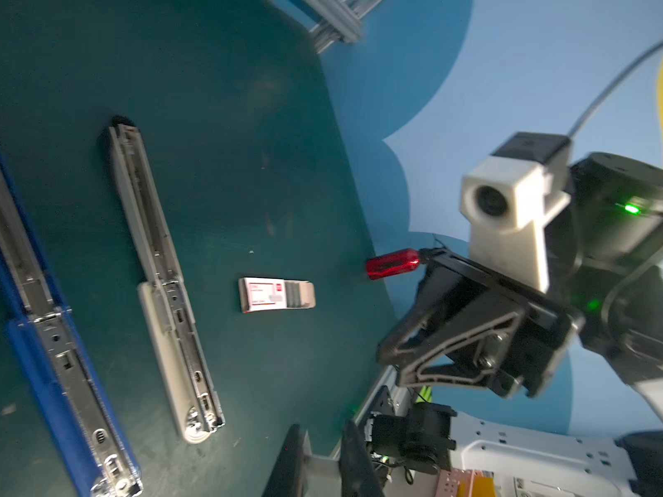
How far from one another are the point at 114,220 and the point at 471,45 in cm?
65.4

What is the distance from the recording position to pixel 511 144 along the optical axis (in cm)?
16.4

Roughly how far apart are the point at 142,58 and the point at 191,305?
0.252 meters

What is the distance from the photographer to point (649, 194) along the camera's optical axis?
0.184 metres

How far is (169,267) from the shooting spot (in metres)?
0.247

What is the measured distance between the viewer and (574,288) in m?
0.213

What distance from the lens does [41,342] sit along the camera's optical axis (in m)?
0.167

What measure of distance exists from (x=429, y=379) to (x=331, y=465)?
11.7 centimetres

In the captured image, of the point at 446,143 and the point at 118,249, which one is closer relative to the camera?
the point at 118,249

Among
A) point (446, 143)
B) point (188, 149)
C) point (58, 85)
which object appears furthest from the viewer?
point (446, 143)

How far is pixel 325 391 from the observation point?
0.418 m

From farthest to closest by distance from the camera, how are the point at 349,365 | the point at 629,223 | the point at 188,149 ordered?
the point at 349,365 > the point at 188,149 > the point at 629,223

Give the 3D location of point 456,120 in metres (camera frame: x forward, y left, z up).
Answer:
(0.605, -0.253, 0.239)

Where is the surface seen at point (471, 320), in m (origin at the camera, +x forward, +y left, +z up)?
(0.176, -0.088, -0.044)

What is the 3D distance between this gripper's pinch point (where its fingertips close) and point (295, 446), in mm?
15

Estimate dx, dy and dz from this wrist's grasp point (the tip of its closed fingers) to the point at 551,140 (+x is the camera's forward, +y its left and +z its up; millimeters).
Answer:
(68, -120, 112)

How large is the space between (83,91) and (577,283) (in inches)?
17.02

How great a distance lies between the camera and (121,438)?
0.194m

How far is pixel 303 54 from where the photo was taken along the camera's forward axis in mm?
607

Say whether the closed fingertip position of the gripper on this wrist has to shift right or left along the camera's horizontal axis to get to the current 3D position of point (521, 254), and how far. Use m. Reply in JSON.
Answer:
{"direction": "right", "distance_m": 0.116}

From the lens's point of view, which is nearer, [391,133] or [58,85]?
[58,85]

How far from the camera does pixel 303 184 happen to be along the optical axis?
19.62 inches

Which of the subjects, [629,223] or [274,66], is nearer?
[629,223]

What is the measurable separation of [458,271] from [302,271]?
0.901 ft

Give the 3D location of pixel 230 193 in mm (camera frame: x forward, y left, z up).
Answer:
(359, 130, 64)

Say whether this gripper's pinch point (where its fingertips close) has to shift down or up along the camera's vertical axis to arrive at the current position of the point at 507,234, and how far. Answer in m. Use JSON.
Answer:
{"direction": "up", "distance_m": 0.066}

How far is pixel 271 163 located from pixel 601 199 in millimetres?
377
